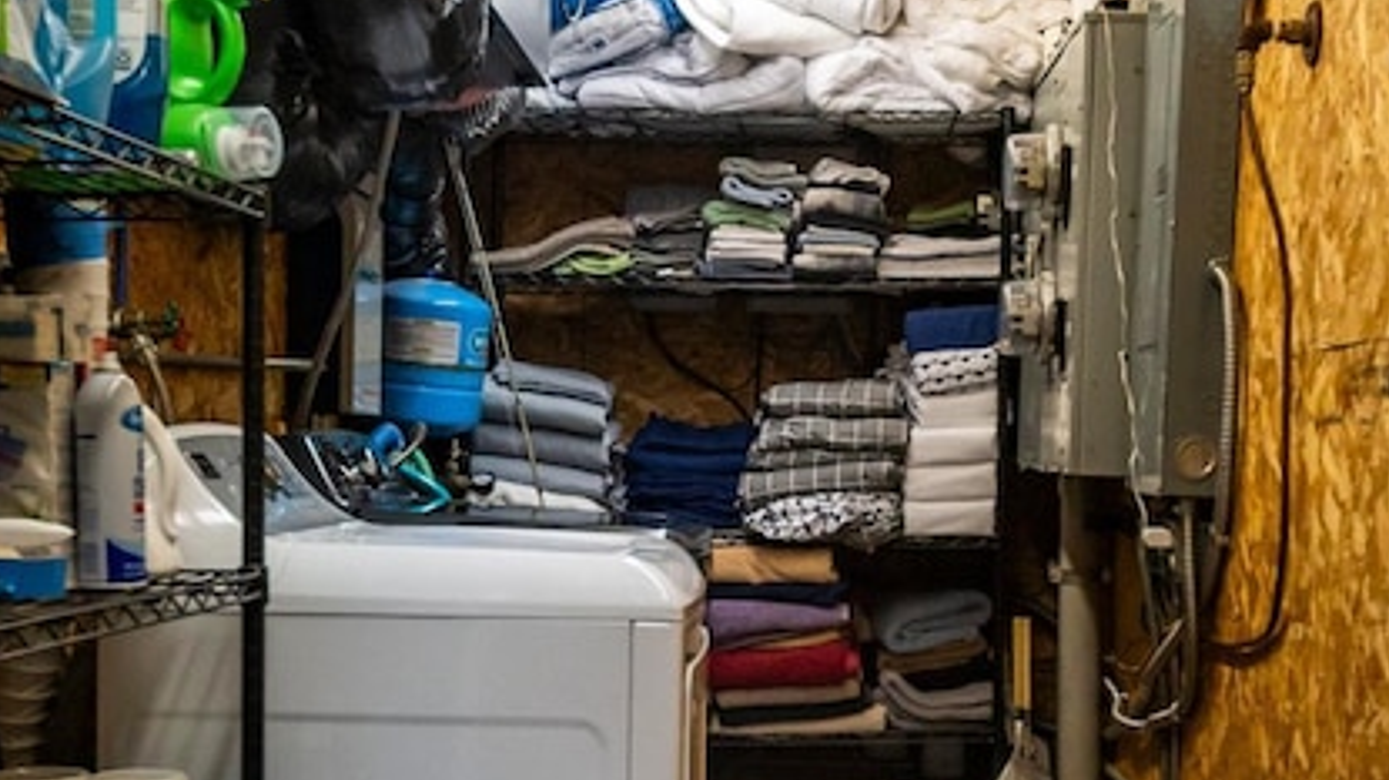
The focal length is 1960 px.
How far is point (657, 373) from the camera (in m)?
4.027
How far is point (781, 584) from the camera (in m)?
3.610
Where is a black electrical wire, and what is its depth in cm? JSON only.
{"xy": [1286, 420], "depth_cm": 248.2}
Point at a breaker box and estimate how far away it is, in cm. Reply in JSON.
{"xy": [1126, 236], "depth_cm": 293.2}
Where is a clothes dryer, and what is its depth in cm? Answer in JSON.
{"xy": [476, 761], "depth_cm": 202.5}
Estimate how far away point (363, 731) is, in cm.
203.3
